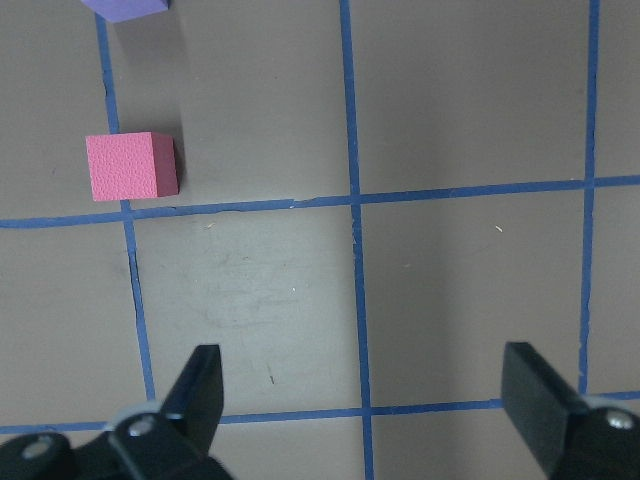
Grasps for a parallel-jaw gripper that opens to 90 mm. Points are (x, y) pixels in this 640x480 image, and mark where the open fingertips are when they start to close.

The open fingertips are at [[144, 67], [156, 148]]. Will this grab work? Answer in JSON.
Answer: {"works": false, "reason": "finger_hits_object"}

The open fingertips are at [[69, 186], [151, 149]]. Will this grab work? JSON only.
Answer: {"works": false, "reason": "finger_hits_object"}

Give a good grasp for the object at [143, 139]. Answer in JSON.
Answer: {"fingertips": [[135, 208], [141, 123]]}

